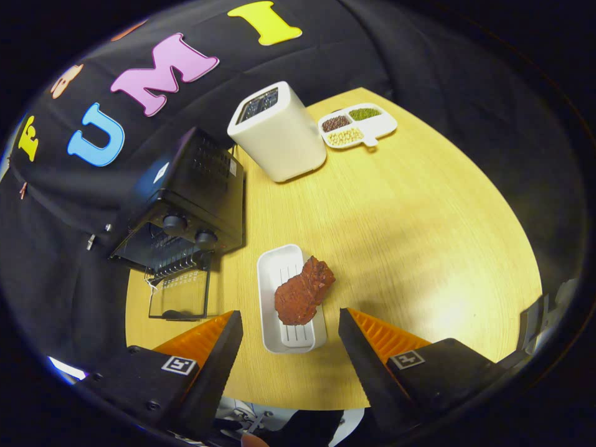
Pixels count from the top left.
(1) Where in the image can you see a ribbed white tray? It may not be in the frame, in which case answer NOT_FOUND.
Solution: x=275, y=272
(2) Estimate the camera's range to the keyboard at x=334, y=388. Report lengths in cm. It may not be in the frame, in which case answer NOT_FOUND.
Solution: NOT_FOUND
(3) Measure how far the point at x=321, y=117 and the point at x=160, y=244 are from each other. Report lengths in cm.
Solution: 59.5
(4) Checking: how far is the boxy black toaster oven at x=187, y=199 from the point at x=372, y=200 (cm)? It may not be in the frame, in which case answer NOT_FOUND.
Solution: 27.7
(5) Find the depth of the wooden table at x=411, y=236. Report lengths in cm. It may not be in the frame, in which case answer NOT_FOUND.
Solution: 25.2
